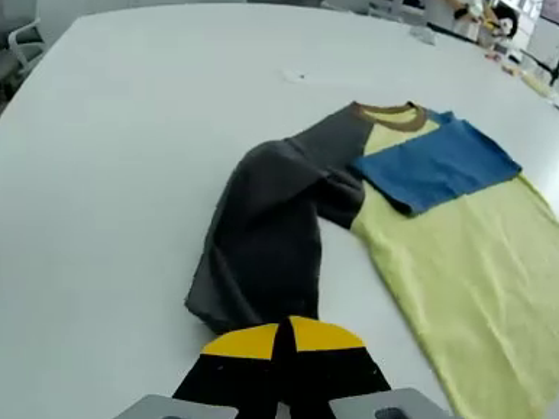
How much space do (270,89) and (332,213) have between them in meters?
0.237

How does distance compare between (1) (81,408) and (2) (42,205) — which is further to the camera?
(2) (42,205)

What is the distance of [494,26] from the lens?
1169 millimetres

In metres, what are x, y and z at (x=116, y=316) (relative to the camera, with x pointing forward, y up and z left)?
(0.180, -0.075, 0.109)

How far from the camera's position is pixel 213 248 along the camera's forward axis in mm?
207

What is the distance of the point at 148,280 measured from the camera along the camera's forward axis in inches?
8.01

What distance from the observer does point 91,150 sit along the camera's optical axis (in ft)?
0.920

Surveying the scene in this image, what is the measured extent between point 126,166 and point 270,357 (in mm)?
257

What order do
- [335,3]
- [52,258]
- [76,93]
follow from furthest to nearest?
[335,3] → [76,93] → [52,258]

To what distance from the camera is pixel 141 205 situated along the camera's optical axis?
24.6cm

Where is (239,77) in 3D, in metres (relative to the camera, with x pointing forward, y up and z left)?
(0.430, 0.198, 0.059)

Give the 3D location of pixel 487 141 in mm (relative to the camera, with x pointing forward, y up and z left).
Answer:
(416, 104, -347)

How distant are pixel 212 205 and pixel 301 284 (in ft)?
0.341

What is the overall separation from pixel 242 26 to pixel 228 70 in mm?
279

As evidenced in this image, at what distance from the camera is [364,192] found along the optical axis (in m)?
0.284

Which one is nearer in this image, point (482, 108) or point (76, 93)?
point (76, 93)

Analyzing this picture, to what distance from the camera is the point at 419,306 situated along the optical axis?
218 millimetres

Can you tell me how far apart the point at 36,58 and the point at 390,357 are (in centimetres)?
204.8

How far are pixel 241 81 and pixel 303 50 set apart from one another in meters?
0.219

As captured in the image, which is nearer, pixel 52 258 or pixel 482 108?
pixel 52 258

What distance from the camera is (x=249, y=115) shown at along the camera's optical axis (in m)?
0.361

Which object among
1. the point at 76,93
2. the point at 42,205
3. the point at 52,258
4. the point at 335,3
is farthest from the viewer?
the point at 335,3

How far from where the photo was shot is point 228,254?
21.0cm
